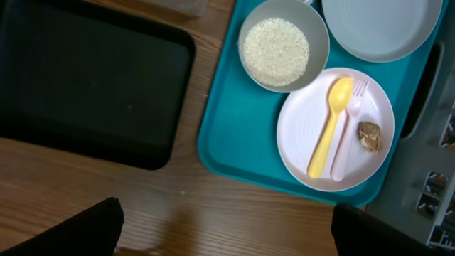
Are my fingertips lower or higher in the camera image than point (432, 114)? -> Lower.
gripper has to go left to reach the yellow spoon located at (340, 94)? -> No.
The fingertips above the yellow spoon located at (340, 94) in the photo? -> No.
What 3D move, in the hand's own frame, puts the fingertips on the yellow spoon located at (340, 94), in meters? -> 0.167m right; 0.034m down; 0.260m forward.
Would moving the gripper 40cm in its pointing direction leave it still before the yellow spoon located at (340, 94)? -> No.
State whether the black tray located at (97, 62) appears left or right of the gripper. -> Left.
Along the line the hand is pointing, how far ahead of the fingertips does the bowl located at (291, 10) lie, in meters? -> 0.273m.
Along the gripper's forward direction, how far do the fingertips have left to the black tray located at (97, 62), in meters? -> 0.255m.
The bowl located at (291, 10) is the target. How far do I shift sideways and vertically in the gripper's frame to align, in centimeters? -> 8.5cm right; 7.9cm up.
